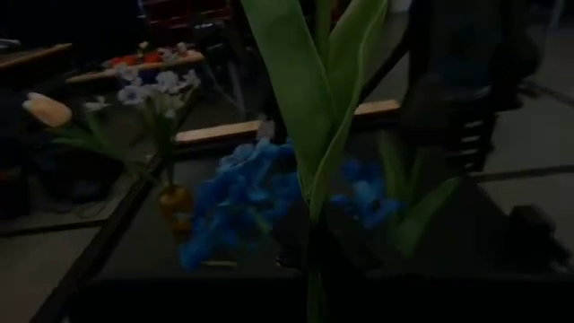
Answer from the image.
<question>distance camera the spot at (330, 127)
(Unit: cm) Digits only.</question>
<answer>10.2</answer>
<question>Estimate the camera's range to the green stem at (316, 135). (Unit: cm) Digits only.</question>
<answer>10.2</answer>
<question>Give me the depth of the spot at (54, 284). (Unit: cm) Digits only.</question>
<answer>163.5</answer>
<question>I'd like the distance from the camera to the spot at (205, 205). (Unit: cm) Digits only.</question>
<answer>21.1</answer>
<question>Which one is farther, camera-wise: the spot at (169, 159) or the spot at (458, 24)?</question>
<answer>spot at (458, 24)</answer>
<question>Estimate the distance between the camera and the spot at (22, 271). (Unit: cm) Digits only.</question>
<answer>176.9</answer>
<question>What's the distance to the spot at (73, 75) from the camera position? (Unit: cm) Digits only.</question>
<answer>290.2</answer>
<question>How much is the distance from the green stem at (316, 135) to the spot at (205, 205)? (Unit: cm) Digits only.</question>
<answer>13.5</answer>
